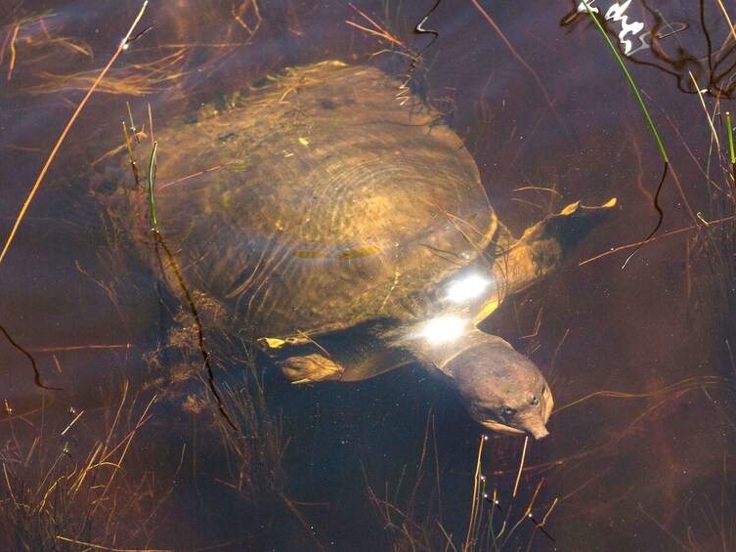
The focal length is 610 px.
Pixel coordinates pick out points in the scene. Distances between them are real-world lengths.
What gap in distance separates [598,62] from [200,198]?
7.36 feet

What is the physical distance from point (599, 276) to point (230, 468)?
210 centimetres

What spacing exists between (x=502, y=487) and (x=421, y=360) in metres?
0.73

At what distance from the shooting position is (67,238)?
307 cm

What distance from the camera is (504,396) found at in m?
2.72

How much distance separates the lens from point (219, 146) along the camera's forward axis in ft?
9.77

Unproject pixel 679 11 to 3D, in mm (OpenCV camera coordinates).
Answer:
(1662, -1412, 3238)

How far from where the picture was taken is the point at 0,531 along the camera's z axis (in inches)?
112

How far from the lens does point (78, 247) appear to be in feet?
10.0

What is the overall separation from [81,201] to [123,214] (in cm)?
26

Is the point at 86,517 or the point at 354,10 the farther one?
the point at 354,10

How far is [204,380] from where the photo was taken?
2963 mm

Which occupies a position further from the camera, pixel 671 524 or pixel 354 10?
pixel 354 10

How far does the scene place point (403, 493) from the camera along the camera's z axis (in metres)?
3.01

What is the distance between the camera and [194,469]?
2.99 metres

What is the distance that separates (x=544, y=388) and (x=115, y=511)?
2.17 metres

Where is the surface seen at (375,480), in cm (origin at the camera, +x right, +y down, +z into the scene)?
(4, 101, 301)

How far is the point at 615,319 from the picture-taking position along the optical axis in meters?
3.08

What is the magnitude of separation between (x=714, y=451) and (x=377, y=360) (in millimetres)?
1693

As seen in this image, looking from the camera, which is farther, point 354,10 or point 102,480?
point 354,10

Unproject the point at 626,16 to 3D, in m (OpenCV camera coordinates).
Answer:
(1.38, -1.39, 3.25)
